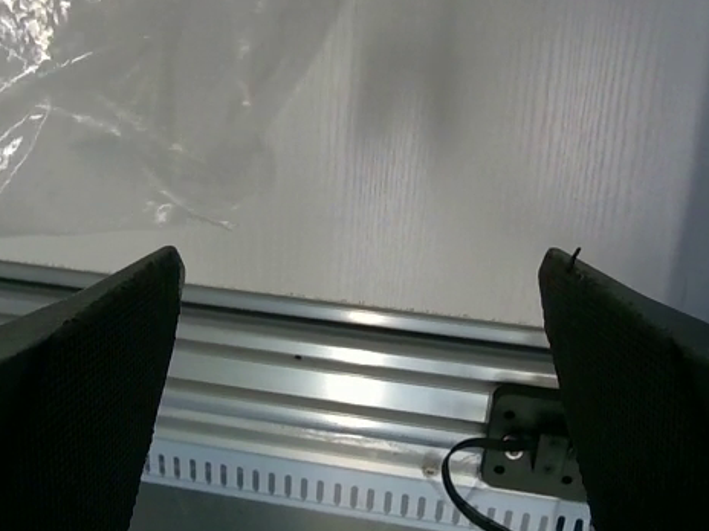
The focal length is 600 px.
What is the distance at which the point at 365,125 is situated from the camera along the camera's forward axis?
319 mm

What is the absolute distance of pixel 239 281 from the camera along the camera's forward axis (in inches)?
14.42

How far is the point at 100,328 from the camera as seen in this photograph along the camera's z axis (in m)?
0.109

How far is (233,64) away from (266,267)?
11.8 cm

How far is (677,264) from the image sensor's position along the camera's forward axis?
1.046 feet

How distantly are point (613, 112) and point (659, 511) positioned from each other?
249 mm

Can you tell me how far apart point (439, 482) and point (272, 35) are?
0.954ft

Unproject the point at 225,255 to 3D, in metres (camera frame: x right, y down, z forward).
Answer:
(-0.078, -0.006, 0.361)

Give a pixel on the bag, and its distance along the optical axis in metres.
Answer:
(32, 29), 0.328 metres

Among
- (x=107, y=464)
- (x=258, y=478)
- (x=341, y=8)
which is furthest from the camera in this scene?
(x=258, y=478)

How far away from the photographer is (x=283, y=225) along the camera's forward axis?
1.140 feet

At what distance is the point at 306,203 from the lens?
1.116 feet

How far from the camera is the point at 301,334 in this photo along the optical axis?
0.372m

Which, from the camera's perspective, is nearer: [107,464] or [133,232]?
[107,464]

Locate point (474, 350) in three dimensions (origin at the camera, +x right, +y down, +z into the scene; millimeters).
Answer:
(71, 50, 359)

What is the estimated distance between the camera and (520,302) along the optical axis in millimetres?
342

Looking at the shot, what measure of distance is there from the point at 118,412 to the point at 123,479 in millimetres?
14

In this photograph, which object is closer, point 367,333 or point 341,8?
point 341,8
